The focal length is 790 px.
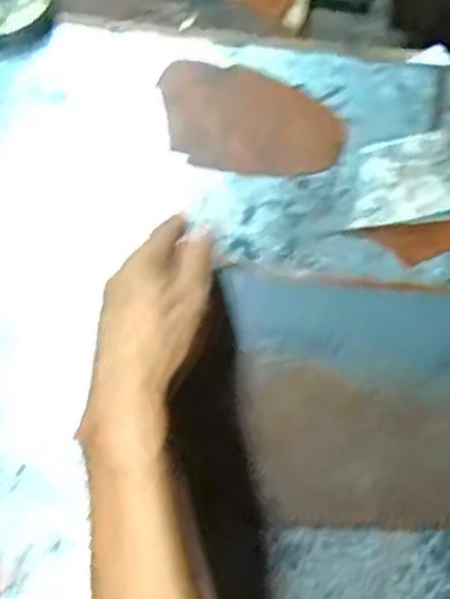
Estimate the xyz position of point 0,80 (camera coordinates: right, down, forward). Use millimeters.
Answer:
(-182, -178, 658)

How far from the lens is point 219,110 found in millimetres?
646

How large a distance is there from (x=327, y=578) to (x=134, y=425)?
18.9 centimetres

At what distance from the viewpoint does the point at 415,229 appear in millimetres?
590

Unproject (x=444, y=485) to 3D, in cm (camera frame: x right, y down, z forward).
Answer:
(13.7, 11.7, 48.6)

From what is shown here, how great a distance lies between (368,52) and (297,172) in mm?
150

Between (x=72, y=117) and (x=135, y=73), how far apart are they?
0.237 feet

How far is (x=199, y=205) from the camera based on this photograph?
61.6cm

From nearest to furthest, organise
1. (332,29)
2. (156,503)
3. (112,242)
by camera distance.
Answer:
1. (156,503)
2. (112,242)
3. (332,29)

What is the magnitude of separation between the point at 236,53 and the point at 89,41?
0.13 m

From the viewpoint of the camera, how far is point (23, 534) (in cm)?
50.6

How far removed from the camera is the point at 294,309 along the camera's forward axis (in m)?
0.48

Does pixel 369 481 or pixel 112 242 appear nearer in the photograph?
pixel 369 481

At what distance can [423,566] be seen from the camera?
0.49 metres

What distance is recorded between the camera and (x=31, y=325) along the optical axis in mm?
573

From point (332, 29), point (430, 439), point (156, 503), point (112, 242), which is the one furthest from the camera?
point (332, 29)

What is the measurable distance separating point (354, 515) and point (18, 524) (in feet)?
0.69

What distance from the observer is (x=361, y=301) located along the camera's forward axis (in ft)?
1.56

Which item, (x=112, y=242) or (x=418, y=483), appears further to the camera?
(x=112, y=242)

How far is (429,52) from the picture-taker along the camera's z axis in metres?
0.65

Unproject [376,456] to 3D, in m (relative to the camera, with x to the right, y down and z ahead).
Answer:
(0.094, 0.098, 0.487)

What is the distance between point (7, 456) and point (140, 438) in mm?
192
